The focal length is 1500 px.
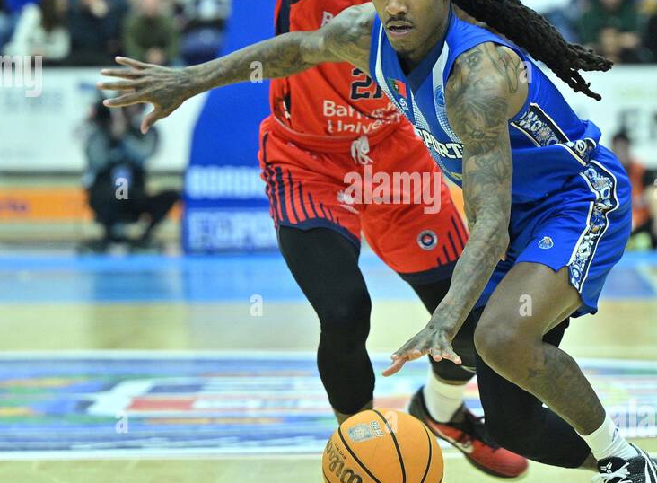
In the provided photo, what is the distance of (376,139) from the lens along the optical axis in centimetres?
573

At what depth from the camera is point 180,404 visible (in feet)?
24.9

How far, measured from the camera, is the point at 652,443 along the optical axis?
6510mm

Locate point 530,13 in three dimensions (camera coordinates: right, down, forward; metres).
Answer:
(0.70, -0.78, 5.14)

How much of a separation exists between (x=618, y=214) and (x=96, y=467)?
2482 millimetres

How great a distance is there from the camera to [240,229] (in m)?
15.0

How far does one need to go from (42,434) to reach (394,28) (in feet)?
10.3

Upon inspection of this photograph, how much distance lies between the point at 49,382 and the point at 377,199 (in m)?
3.20

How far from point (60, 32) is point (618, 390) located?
1163 centimetres

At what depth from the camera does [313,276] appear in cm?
538

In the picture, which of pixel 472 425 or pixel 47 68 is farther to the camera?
pixel 47 68

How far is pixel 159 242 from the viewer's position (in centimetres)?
1573

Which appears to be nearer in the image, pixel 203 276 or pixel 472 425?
pixel 472 425

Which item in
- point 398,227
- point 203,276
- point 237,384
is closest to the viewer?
point 398,227

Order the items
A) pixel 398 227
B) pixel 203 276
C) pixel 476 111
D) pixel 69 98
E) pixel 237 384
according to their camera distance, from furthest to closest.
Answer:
pixel 69 98
pixel 203 276
pixel 237 384
pixel 398 227
pixel 476 111

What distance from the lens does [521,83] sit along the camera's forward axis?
473cm

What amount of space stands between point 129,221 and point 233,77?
413 inches

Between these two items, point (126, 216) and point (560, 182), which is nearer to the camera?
point (560, 182)

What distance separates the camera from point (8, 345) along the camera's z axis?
379 inches

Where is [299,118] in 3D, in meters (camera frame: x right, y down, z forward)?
(-0.11, -0.47, 5.73)

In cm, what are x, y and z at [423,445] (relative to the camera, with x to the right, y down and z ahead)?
(31, 67, 489)

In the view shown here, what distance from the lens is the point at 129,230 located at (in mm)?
16859

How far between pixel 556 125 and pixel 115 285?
849cm
